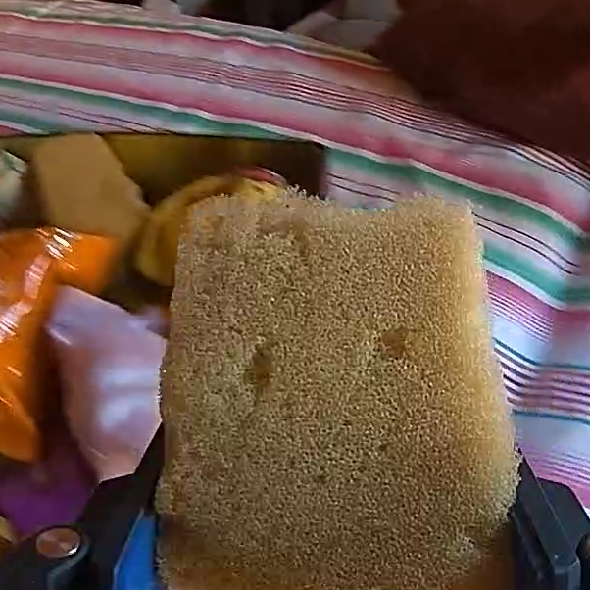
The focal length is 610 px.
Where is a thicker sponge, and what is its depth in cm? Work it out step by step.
Position in the image: (335, 405)
Edges: (161, 410), (514, 432)
Size in pixels = √((514 − 161)² + (432 − 410)²) = 354 px
Real size ≈ 5.7 cm
Depth = focal length × real size ÷ size in pixels = 610 × 5.7 ÷ 354 = 9.8 cm
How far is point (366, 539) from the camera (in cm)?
8.2
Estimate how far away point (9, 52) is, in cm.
53.0
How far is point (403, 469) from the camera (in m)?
0.087
